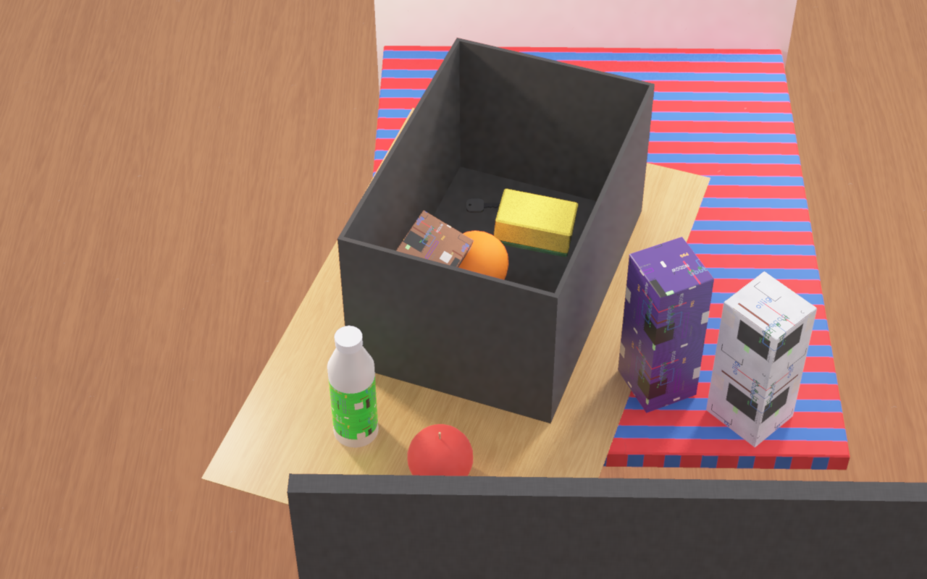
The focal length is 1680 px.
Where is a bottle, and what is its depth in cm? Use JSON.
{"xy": [353, 390], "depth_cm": 187.7}
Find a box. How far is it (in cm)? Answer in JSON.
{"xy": [664, 323], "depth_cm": 187.4}
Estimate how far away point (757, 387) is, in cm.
188.6
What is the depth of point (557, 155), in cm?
219.4
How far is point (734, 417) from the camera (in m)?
1.952
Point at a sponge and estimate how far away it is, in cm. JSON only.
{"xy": [535, 222], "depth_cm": 202.4}
